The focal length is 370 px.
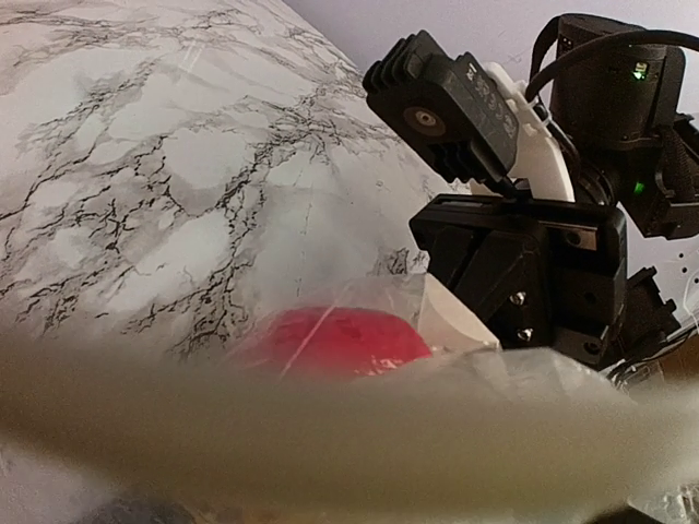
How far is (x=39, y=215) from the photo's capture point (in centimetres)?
10.3

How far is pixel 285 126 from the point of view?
256mm

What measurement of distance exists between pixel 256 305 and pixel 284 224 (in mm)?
58

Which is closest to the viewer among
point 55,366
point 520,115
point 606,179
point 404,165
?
point 55,366

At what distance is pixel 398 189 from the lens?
325 millimetres

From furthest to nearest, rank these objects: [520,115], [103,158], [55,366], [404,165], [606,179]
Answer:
1. [404,165]
2. [606,179]
3. [103,158]
4. [520,115]
5. [55,366]

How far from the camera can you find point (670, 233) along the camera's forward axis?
166 millimetres

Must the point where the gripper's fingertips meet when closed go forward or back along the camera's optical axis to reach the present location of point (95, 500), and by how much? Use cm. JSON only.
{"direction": "back", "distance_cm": 1.9}

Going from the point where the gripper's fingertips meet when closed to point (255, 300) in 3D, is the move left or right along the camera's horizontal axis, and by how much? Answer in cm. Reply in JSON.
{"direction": "left", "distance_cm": 4.5}

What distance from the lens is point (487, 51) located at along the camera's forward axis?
45.3 centimetres

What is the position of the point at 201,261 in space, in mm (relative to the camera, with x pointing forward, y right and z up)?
(148, -66, 3)

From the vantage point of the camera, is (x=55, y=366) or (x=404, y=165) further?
(x=404, y=165)

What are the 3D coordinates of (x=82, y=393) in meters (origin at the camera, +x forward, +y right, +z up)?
(0.089, -0.085, -0.039)

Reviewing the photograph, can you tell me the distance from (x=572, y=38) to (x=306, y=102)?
0.23m

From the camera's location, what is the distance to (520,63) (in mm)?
445

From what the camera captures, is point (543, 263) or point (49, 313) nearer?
point (49, 313)

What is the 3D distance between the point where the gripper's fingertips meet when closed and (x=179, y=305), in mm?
88

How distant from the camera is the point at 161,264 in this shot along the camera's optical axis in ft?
0.44

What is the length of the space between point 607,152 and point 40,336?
253 mm

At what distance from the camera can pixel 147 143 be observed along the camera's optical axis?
0.16 meters

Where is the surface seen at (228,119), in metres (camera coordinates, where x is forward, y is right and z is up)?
(0.215, -0.082, 0.096)

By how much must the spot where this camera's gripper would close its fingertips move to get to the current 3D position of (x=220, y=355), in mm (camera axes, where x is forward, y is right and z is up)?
(38, -53, 20)

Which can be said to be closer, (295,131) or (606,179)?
(606,179)

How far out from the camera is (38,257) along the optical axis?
0.10 m

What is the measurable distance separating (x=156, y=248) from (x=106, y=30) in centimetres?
18.5

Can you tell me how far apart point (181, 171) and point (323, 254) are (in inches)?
3.52

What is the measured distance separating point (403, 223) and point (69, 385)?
10.01 inches
